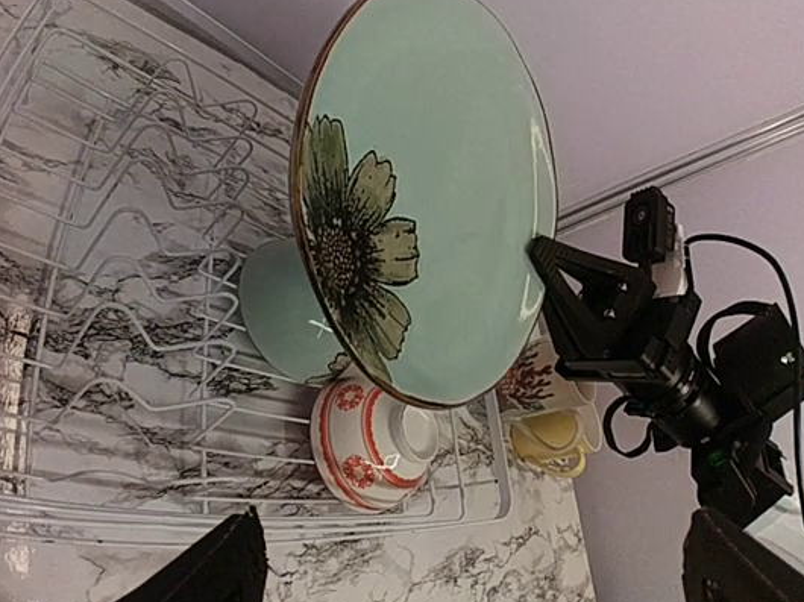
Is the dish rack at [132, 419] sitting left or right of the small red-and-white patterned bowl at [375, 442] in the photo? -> Left.
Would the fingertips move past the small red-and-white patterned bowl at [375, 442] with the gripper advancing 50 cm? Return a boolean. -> True
